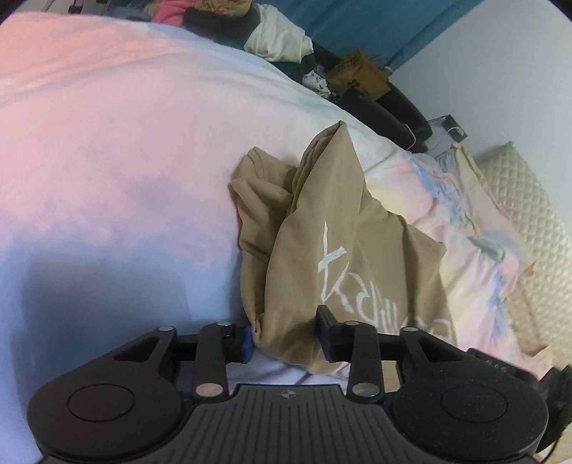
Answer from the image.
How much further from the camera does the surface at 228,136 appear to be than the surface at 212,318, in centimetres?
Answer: It's 7.2cm deeper.
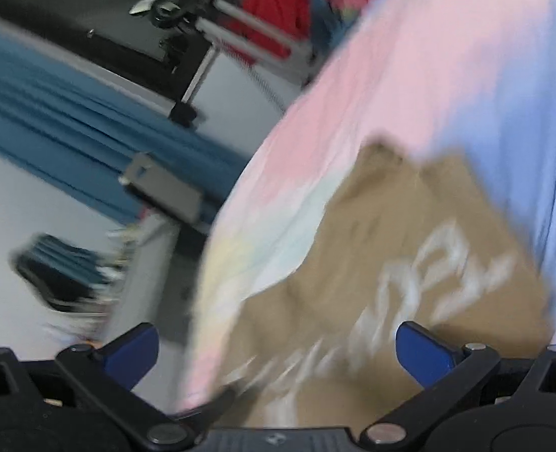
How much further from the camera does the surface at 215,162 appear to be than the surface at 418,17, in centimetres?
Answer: It's 143.4cm deeper.
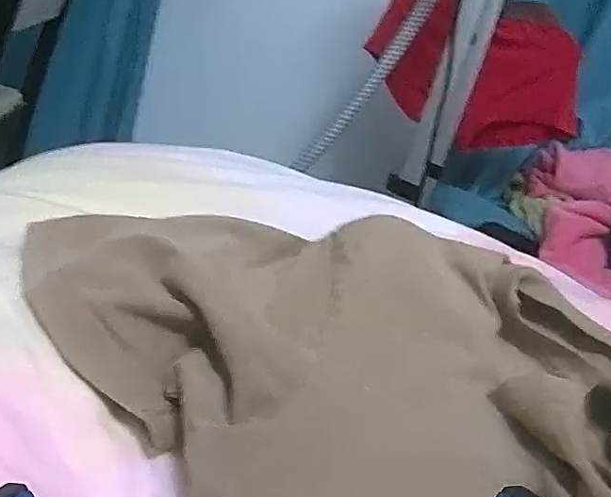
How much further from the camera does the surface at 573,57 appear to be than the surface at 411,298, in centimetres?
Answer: It's 74.4cm deeper.
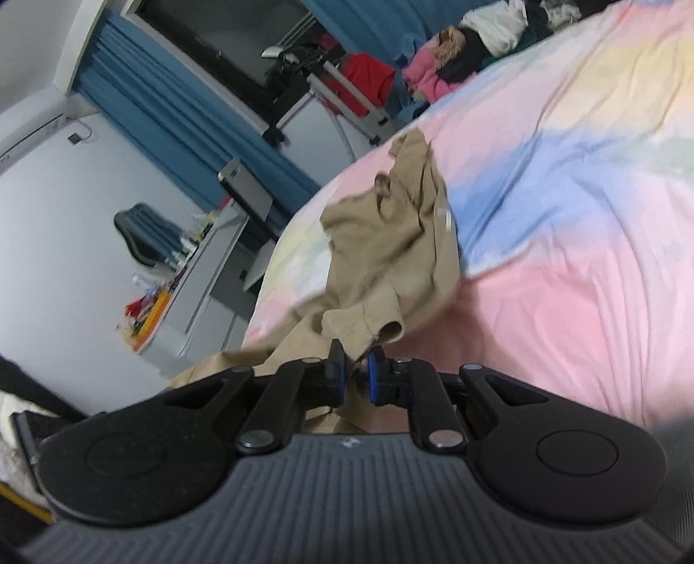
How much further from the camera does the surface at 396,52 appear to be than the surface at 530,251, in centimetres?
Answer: It's 106.1cm deeper.
